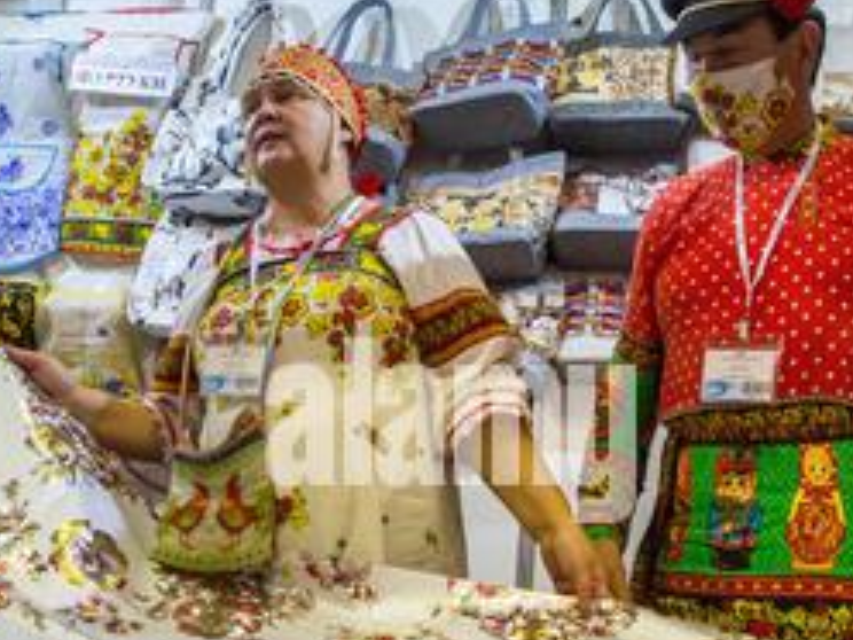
the man in red shirt camera depth = 1.69 metres.
the id badge on lanyard seen at (751, 352) camera depth = 1.71 metres.
the spot at pixel (18, 541) camera depth = 1.67 metres.
the spot at pixel (91, 411) camera depth = 1.98 metres.
the spot at pixel (297, 400) camera depth = 1.81 metres.
